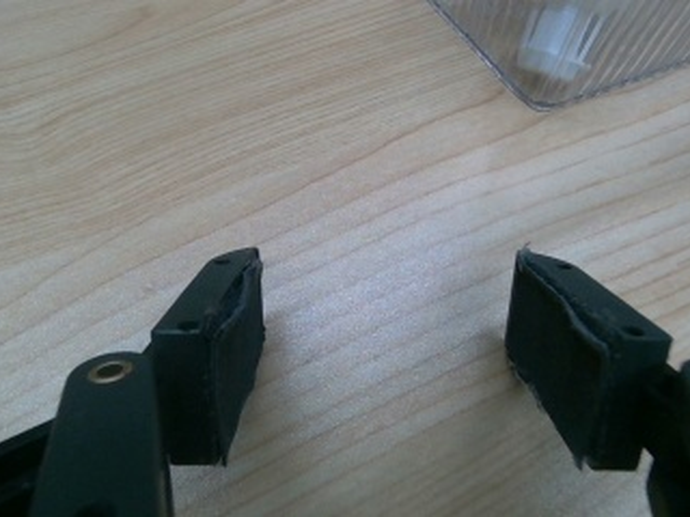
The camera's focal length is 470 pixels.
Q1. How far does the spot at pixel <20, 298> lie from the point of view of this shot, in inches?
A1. 4.4 inches

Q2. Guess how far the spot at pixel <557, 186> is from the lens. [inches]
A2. 5.2 inches

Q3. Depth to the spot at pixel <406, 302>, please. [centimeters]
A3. 11.3 centimeters

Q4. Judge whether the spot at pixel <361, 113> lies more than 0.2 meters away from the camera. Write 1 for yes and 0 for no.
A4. 0

